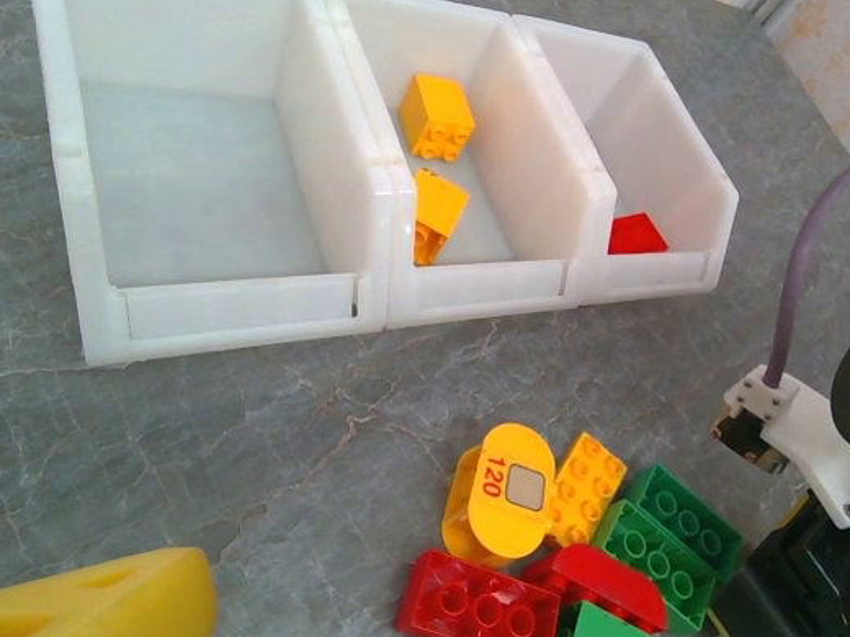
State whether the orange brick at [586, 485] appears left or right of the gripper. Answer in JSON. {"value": "right"}
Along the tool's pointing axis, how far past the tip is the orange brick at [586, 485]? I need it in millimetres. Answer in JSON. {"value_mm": 200}
